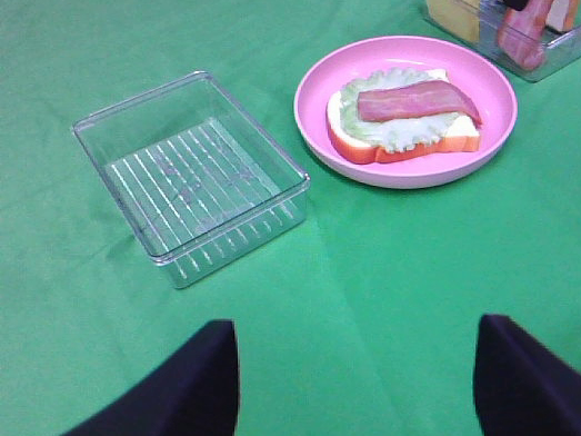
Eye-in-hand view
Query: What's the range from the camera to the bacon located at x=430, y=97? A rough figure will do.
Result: Approx. 52cm.
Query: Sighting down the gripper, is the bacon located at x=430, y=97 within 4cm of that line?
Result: No.
